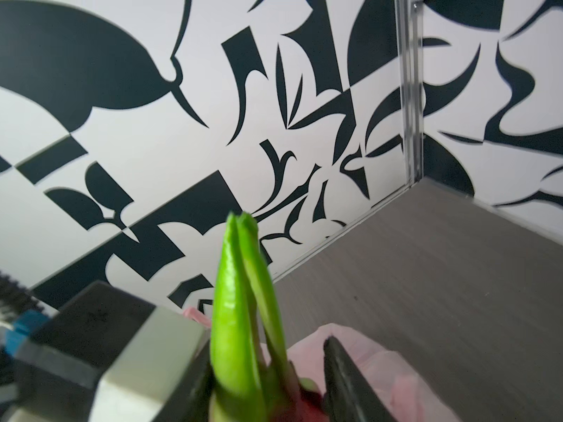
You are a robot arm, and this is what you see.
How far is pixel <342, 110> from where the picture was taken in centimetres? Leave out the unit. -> 53.6
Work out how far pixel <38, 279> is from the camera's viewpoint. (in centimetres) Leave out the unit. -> 43.1
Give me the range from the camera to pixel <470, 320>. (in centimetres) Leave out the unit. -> 39.6
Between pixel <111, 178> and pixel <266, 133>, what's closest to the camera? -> pixel <111, 178>
